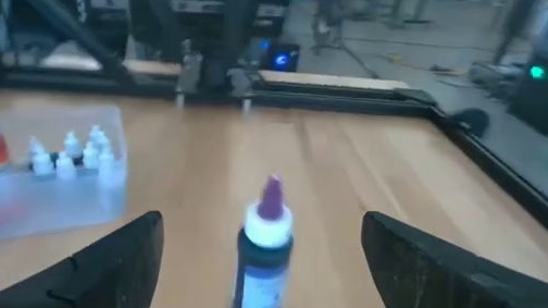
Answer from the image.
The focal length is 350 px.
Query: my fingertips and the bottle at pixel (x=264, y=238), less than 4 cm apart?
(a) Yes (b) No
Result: (b)
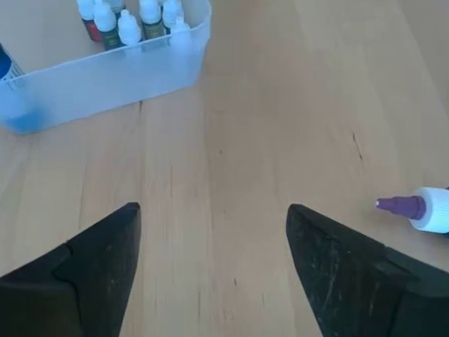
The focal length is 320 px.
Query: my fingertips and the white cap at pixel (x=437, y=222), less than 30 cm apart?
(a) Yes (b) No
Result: (a)
